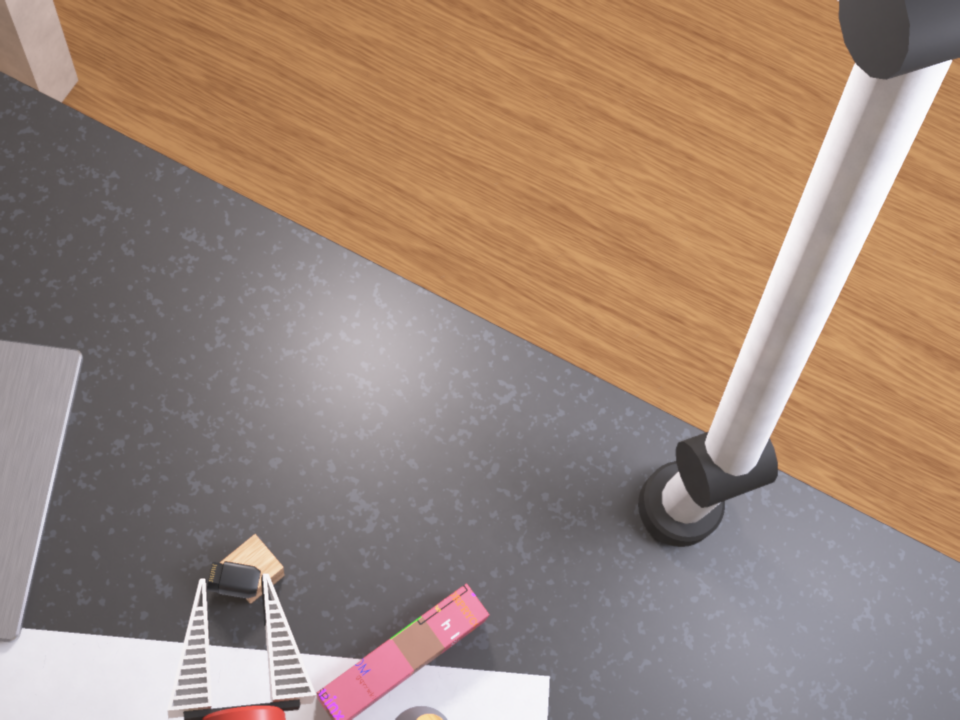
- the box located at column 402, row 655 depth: 1.2 m.
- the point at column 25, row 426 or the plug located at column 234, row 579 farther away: The point at column 25, row 426.
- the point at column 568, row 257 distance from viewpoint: 2.4 m.
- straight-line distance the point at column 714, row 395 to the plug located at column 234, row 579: 1.4 m.
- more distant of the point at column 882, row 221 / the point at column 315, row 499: The point at column 882, row 221.
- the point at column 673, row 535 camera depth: 1.3 m.
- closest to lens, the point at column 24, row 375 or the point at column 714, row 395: The point at column 24, row 375.
